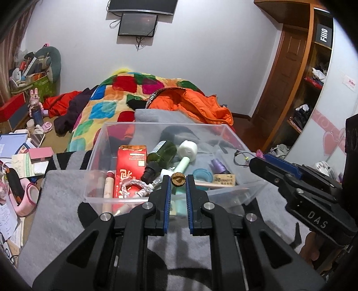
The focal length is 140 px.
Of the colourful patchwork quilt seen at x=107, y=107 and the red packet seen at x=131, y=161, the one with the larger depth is the colourful patchwork quilt.
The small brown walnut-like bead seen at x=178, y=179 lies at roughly 13.2 cm from the camera.
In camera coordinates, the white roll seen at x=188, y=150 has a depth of 26.6 cm.
